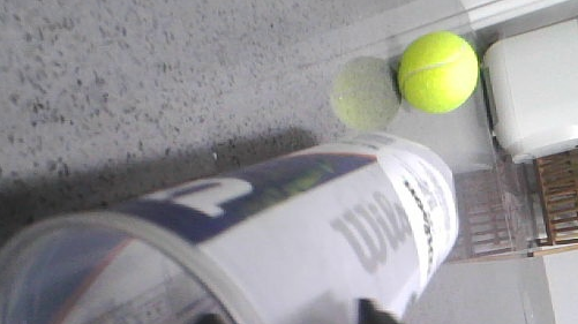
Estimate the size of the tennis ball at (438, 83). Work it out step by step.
Physical span: about 6.3 cm
Endpoints: (438, 32), (438, 112)
Apparent span = 112 - 32 = 80 px
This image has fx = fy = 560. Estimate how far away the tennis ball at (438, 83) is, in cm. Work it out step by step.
Depth = focal length * physical span / apparent span = 560 * 6.3 / 80 = 44.1 cm
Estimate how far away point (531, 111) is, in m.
0.94
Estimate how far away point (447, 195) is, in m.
0.23
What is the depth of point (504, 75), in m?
0.96
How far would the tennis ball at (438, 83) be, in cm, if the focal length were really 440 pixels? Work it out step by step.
Depth = focal length * physical span / apparent span = 440 * 6.3 / 80 = 34.6 cm
